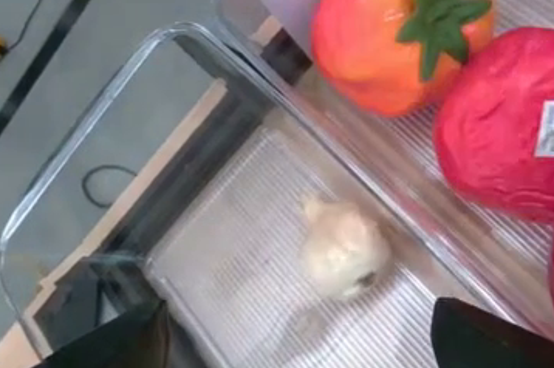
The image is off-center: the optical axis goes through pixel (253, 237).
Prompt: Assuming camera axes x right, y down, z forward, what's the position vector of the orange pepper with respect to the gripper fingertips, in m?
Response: (0.049, -0.105, 0.091)

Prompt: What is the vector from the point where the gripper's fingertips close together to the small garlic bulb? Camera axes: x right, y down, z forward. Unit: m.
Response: (0.034, -0.014, 0.125)

